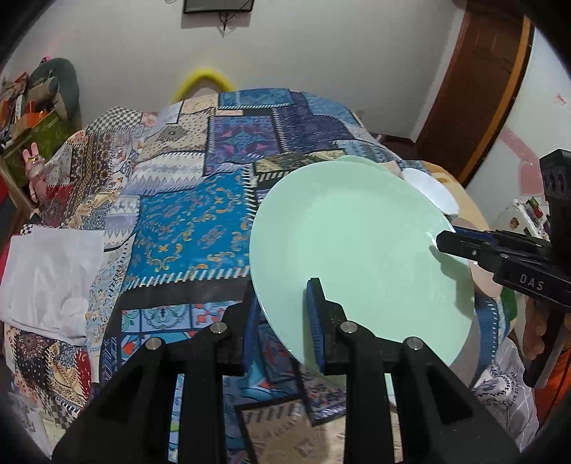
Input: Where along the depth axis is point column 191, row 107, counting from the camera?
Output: around 60.4 centimetres
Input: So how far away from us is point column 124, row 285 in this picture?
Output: around 22.7 centimetres
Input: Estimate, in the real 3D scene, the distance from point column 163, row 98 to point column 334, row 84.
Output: around 121.6 centimetres
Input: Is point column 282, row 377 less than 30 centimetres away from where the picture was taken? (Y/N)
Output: Y
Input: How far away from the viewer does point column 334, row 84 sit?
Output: around 136.4 centimetres
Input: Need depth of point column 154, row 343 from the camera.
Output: around 6.2 centimetres
